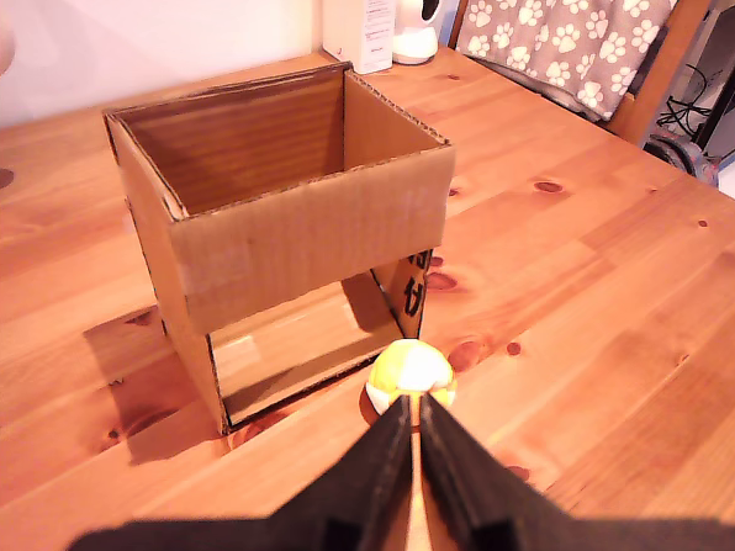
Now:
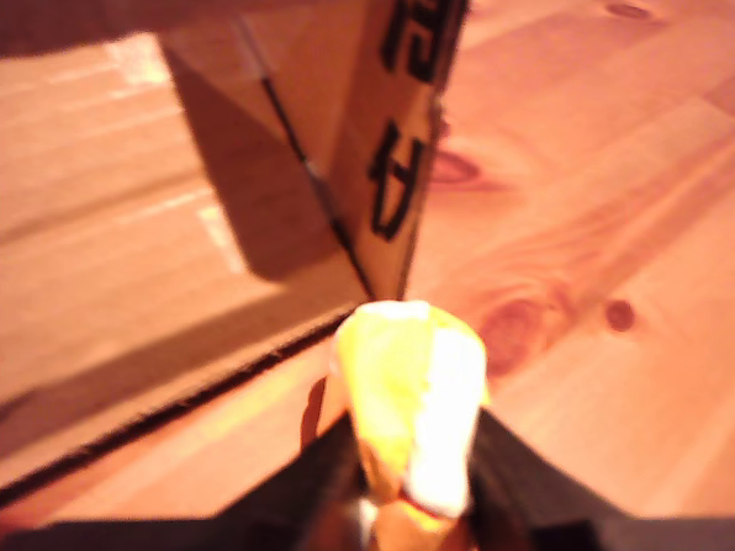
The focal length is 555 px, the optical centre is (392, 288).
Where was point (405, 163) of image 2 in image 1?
[416, 290]
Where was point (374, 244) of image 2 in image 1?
[406, 318]
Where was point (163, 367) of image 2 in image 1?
[331, 362]
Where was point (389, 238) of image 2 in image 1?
[412, 316]
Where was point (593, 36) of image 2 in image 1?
[525, 204]
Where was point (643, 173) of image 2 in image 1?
[537, 282]
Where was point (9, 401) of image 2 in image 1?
[283, 371]
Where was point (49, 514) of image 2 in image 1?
[295, 411]
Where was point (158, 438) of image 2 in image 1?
[327, 389]
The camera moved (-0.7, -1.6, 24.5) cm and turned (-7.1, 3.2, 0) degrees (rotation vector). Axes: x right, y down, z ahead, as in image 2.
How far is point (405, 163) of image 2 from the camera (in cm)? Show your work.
Same point in image 1: (416, 290)
Lens distortion: small
Corrected for the turn = (416, 290) rotated by (7.1, -3.2, 0) degrees = (385, 221)
Shift in y = 221 - 163 = 58 px
Pixels from centre = 221 - 288 = -67 px
Depth = (focal length * move down - pixels from centre * move ahead) / shift = (555 * (-1.6) - (-67) * 24.5) / 58 = (-888 - (-1641.5)) / 58 = 753.5 / 58 = 13.0 cm
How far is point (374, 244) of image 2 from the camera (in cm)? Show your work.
Same point in image 1: (406, 318)
Lens distortion: small
Corrected for the turn = (406, 318) rotated by (7.1, -3.2, 0) degrees = (375, 249)
Shift in y = 249 - 244 = 5 px, too small to triangulate
Estimated depth: about 15.3 cm
